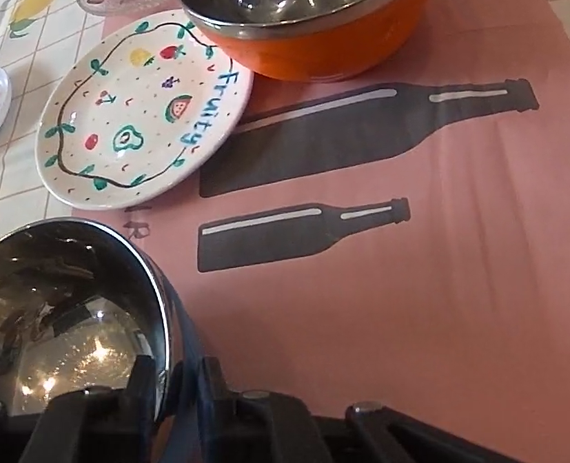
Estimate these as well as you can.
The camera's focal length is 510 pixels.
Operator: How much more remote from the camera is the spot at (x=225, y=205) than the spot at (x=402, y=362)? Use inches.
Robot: 2.1 inches
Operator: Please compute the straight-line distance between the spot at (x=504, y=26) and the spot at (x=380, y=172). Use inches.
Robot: 4.5 inches
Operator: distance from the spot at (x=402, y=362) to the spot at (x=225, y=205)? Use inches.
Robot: 4.4 inches
